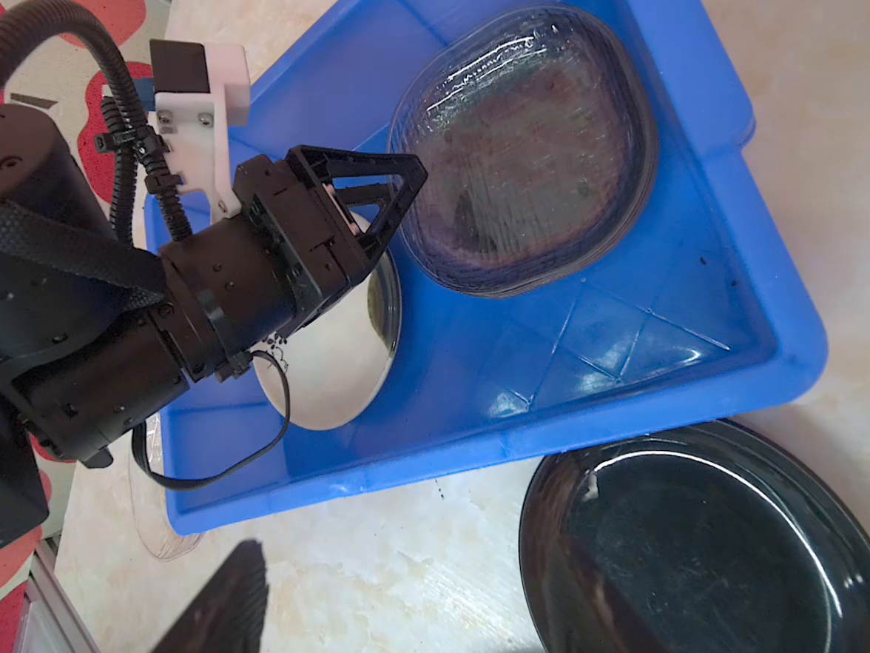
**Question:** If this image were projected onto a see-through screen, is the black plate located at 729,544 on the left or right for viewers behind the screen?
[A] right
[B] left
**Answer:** B

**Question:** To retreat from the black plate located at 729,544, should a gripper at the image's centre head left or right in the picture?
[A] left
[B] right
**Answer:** A

